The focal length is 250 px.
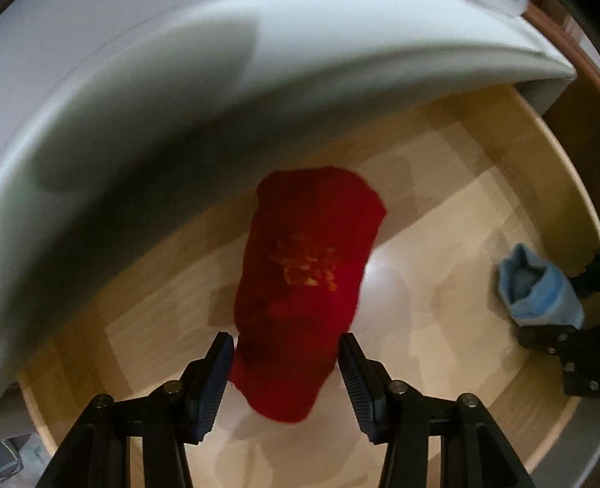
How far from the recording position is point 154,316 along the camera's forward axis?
0.477ft

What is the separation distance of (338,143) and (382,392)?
0.552ft

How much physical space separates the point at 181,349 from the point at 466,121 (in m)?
0.317

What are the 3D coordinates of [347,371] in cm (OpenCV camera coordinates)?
(2.2, 5.6, 10.1)

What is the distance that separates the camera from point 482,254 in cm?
16.0

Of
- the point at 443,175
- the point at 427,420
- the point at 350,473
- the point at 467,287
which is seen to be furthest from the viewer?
the point at 443,175

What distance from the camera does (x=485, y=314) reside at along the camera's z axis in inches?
5.79

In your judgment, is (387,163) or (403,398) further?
(387,163)

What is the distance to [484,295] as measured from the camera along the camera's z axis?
151 mm

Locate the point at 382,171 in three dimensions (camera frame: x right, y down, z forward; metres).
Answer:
(0.061, -0.054, 0.176)

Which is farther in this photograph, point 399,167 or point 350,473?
point 399,167

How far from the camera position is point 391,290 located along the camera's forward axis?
15.3 cm

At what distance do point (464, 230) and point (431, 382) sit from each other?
0.112 meters

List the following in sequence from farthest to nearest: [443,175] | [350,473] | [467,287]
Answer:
[443,175] → [467,287] → [350,473]

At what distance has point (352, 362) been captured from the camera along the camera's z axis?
0.311 ft

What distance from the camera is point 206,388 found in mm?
74

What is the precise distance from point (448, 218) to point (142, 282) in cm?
22.5

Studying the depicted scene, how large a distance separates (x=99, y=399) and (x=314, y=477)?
146mm

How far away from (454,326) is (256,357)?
5.22 inches

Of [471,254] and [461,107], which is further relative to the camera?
[461,107]

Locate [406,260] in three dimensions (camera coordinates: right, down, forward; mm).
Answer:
(71, 9, 158)

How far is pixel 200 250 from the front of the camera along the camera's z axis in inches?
6.22

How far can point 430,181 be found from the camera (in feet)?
0.573
